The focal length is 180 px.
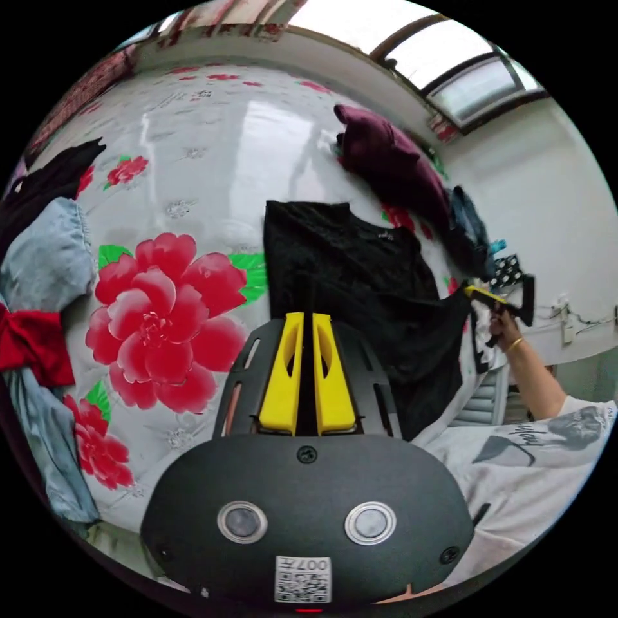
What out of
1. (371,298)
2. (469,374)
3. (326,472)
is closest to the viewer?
(326,472)

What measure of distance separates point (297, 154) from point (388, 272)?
32.5 centimetres

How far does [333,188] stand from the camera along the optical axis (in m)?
0.33

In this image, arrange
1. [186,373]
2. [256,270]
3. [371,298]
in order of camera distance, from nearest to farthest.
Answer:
[186,373], [256,270], [371,298]

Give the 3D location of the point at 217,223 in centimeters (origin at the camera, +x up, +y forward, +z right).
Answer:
(12.2, 20.7, -12.6)

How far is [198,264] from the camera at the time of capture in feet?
0.62

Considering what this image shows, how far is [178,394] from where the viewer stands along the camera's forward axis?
153 millimetres

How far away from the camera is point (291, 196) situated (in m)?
0.27

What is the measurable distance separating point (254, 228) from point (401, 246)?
329 mm

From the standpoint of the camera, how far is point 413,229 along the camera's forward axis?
460 mm

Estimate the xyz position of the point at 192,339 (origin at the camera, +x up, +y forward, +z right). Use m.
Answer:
(-0.027, 0.172, -0.130)

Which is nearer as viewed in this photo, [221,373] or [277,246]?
[221,373]

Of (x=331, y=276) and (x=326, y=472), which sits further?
(x=331, y=276)

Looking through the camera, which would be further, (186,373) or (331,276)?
(331,276)

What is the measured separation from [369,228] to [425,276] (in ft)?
0.67

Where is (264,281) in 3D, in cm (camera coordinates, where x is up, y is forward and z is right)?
(4.1, 22.2, -6.0)

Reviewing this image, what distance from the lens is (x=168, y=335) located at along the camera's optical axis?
0.16 metres

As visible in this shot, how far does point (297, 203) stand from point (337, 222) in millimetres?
78

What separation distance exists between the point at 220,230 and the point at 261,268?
0.08 metres

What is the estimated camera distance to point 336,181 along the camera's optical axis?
338 mm

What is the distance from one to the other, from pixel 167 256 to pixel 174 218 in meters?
0.06

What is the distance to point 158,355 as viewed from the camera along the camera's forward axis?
0.496ft

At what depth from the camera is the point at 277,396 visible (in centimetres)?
6.9
